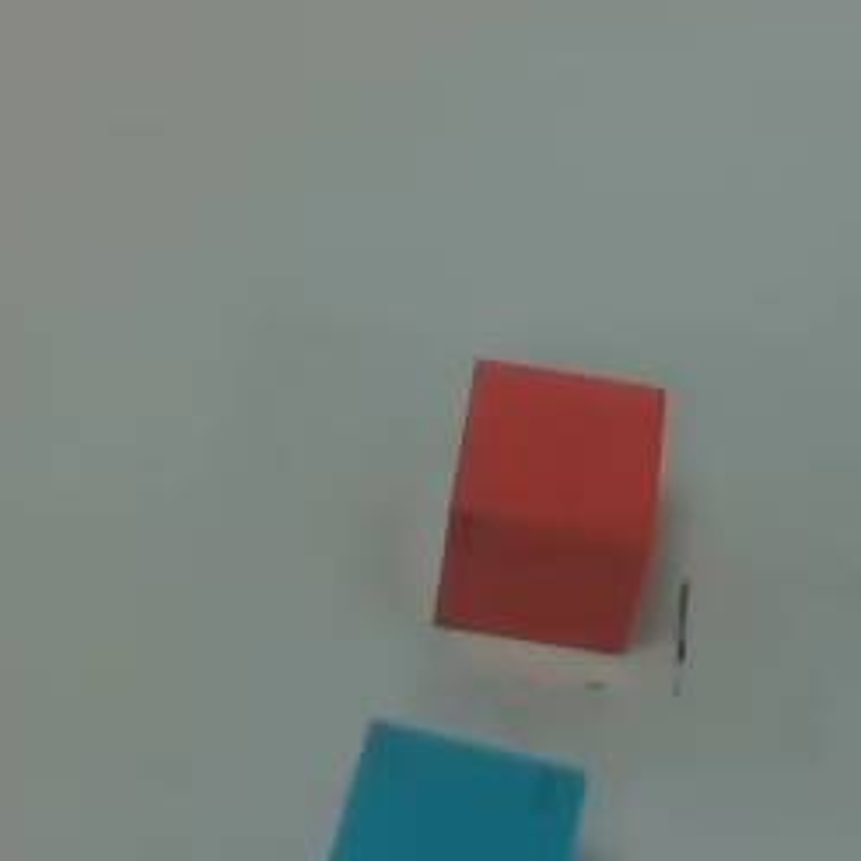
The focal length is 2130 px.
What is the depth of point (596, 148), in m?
0.532
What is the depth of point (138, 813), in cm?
39.5
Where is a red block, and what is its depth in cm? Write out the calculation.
Position in the image: (554, 498)
Edges: (535, 638), (575, 375)
Apparent span = √((575 − 535)² + (638 − 375)²) = 266 px
Actual span ≈ 5.3 cm
Distance from the camera = focal length × actual span / apparent span = 2130 × 5.3 / 266 = 42.4 cm
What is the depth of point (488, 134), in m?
0.529
